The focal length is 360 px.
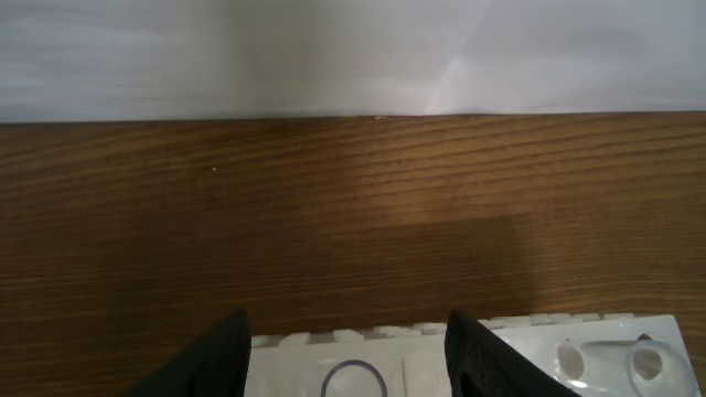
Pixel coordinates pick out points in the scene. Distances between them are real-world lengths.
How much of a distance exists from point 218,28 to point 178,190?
105 mm

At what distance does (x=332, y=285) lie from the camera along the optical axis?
220 millimetres

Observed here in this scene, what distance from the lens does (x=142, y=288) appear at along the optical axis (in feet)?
0.696

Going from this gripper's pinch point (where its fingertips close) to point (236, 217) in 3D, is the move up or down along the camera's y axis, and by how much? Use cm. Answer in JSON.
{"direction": "up", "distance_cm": 2.4}

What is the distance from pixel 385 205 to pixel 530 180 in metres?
0.108

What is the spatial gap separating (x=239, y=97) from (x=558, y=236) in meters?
0.236

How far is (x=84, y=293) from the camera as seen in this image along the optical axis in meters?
0.209

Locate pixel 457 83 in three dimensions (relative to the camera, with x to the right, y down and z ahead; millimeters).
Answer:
(73, -76, 233)

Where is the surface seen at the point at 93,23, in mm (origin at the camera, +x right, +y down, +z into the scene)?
(-127, -89, 178)

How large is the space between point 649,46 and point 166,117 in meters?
0.311

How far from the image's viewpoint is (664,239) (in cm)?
24.6

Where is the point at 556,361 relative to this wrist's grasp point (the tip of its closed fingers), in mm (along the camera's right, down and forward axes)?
(76, 23, 32)

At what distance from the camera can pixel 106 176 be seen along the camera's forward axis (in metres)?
0.234

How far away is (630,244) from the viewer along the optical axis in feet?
0.799

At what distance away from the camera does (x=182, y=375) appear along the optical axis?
0.065 metres

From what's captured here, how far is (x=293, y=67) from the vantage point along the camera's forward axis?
21.7 cm

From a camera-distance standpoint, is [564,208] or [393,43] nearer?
[393,43]

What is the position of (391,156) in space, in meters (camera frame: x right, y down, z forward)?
(0.032, -0.031, 0.251)

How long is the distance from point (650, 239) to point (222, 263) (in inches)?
11.37

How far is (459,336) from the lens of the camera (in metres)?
0.083

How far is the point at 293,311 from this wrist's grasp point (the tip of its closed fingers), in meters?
0.125

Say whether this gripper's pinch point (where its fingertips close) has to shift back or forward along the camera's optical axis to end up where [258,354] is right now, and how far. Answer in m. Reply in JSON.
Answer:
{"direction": "forward", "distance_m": 0.028}

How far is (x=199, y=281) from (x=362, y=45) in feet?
0.554

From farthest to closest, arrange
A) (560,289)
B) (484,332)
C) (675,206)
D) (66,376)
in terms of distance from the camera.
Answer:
(675,206) > (560,289) > (66,376) > (484,332)

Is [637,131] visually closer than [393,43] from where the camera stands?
No

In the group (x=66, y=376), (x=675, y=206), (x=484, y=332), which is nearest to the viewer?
(x=484, y=332)

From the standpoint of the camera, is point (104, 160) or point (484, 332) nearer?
point (484, 332)
